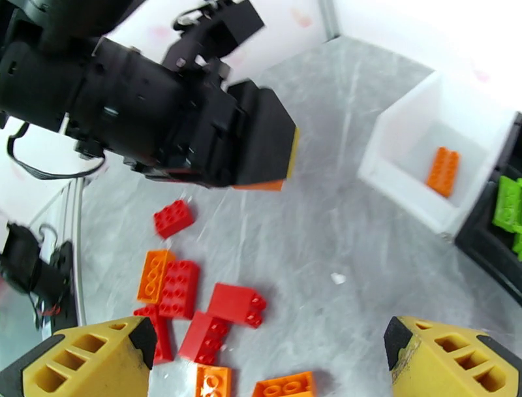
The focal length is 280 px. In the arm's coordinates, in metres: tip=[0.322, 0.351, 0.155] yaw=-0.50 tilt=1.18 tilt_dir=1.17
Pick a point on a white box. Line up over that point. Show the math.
White box: at (444, 112)
Spot straight below the gripper: (313, 364)
Offset right in the image ≈ 0.218 m
Offset up in the image ≈ 0.256 m
Image right, in the arm's axes = (cos(yaw), sin(yaw)) = (cos(-0.50), sin(-0.50)) = (0.878, -0.479)
Image up, in the arm's axes = (-sin(yaw), cos(yaw)) = (0.479, 0.878)
Move = offset right * image right + offset up * image up = 0.218 * (0.878, -0.479) + 0.256 * (0.479, 0.878) = (0.314, 0.120) m
Goal = tip + move = (0.322, 0.351) + (0.314, 0.120) = (0.636, 0.471) m
Length of the move = sqrt(0.314^2 + 0.120^2) = 0.336 m
Lined up before moving (within 0.02 m)? 0.336 >= 0.02, so no
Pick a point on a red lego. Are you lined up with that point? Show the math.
Red lego: at (238, 305)
Spot straight below the gripper: (313, 364)
Offset right in the image ≈ -0.057 m
Offset up in the image ≈ 0.053 m
Image right, in the arm's axes = (cos(yaw), sin(yaw)) = (cos(-0.50), sin(-0.50)) = (0.878, -0.479)
Image up, in the arm's axes = (-sin(yaw), cos(yaw)) = (0.479, 0.878)
Move = offset right * image right + offset up * image up = -0.057 * (0.878, -0.479) + 0.053 * (0.479, 0.878) = (-0.025, 0.074) m
Goal = tip + move = (0.322, 0.351) + (-0.025, 0.074) = (0.297, 0.425) m
Length of the move = sqrt((-0.025)^2 + 0.074^2) = 0.078 m
Lined up (within 0.02 m)? 0.078 >= 0.02, so no
